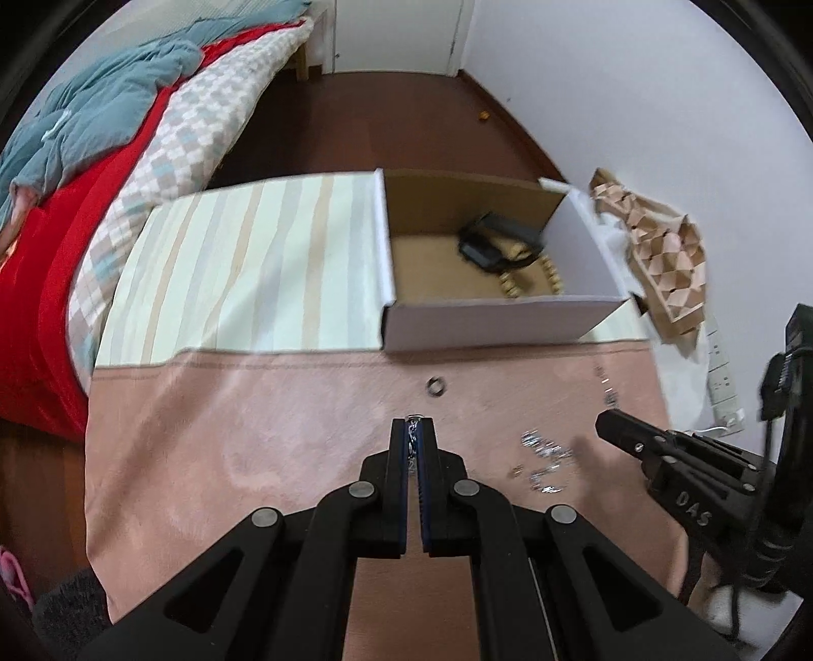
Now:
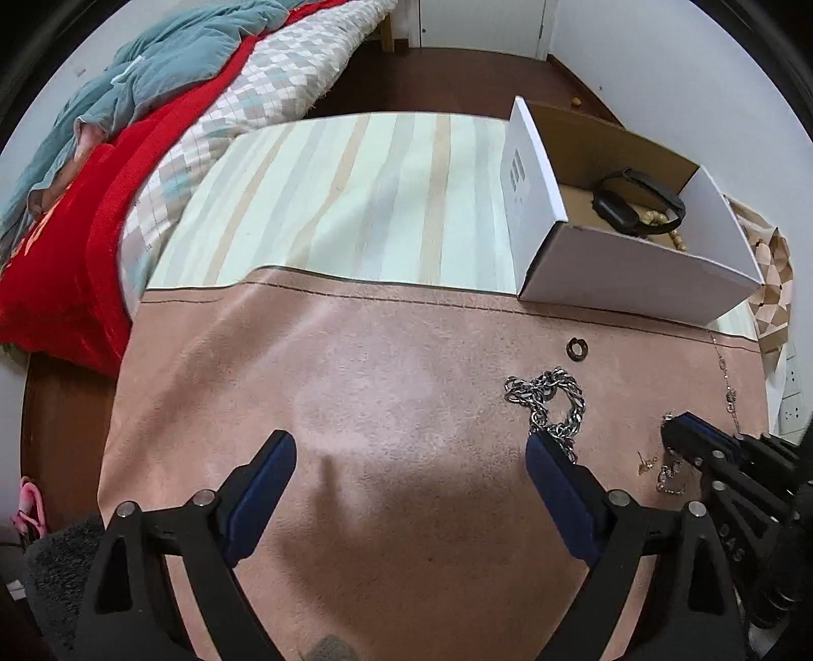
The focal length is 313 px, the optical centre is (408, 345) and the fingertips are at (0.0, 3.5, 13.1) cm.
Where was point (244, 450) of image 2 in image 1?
[193, 496]
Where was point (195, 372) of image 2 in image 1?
[147, 439]
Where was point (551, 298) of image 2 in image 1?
[411, 349]
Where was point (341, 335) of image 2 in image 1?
[250, 399]
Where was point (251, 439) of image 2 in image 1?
[197, 486]
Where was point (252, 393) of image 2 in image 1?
[192, 450]
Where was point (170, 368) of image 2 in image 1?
[127, 437]
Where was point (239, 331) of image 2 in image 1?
[174, 403]
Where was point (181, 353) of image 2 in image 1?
[133, 424]
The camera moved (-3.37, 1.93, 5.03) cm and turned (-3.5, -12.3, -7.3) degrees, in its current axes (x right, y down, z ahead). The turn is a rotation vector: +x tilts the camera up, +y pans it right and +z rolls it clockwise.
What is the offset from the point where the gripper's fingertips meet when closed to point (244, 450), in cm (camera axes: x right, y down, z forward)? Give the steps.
In image 1: (193, 496)
Lens distortion: too large to triangulate
Depth by eye ≈ 14.8 cm
Right of the camera ≈ -9.1 cm
Down from the camera ≈ 5.8 cm
Offset = (right, down, depth) - fingertips = (-9.1, 5.8, 14.8) - (0.0, 3.5, 13.1) = (-9.1, 2.3, 1.7) cm
Between the fingers? no
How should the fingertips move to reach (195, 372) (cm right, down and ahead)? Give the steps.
In image 1: (147, 439)
Lens distortion: too large to triangulate
Depth by eye ≈ 15.4 cm
Right of the camera ≈ -12.7 cm
Down from the camera ≈ 1.6 cm
Offset = (right, down, depth) - fingertips = (-12.7, 1.6, 15.4) - (0.0, 3.5, 13.1) = (-12.7, -1.9, 2.3) cm
Between the fingers? no
